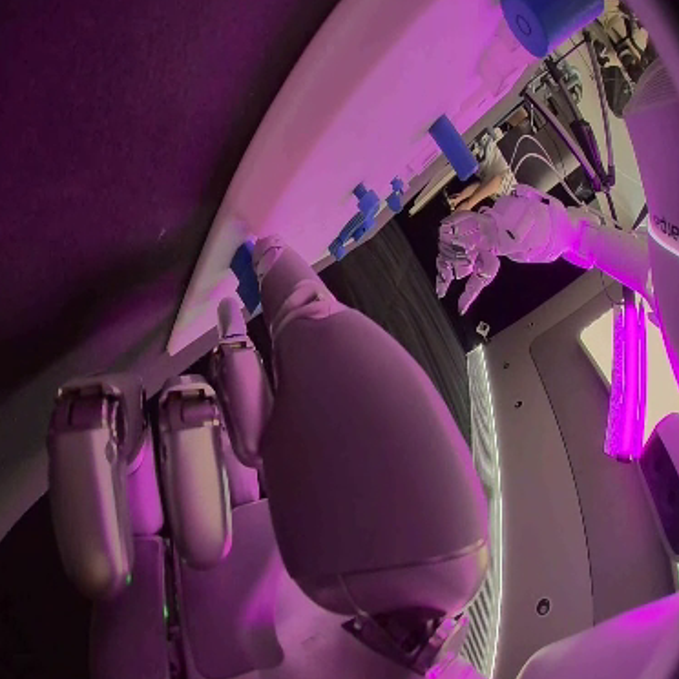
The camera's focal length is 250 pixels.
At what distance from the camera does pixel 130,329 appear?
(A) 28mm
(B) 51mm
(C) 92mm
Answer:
(C) 92mm
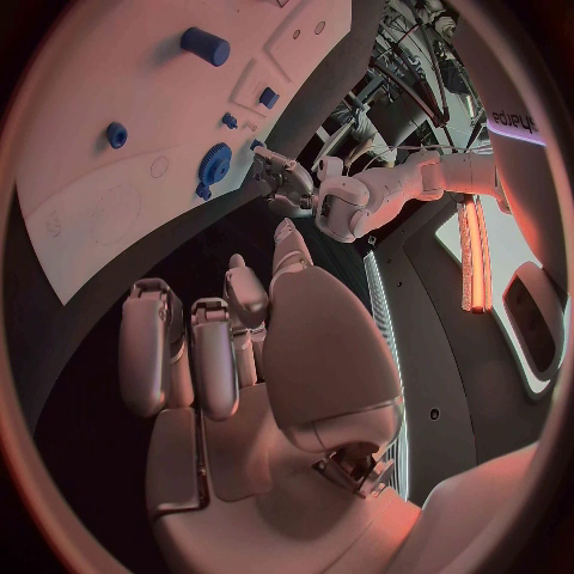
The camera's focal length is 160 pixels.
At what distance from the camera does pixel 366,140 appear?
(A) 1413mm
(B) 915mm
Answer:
(A) 1413mm
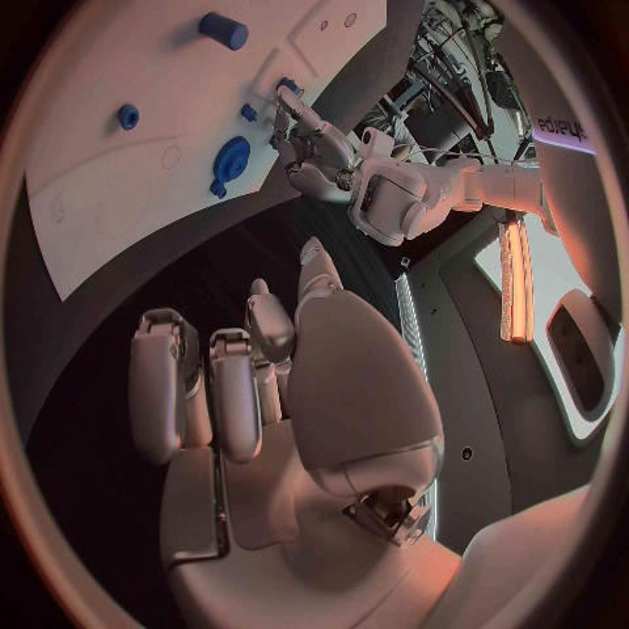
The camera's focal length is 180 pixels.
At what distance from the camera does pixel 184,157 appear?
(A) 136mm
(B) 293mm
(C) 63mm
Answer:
(A) 136mm
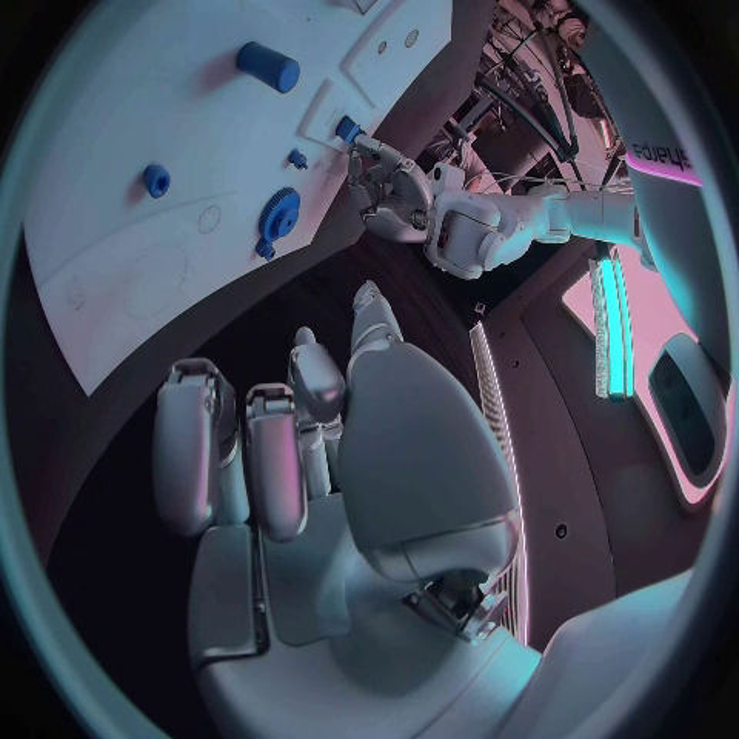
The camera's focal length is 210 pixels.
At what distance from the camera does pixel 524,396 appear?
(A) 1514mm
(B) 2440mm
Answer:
(A) 1514mm
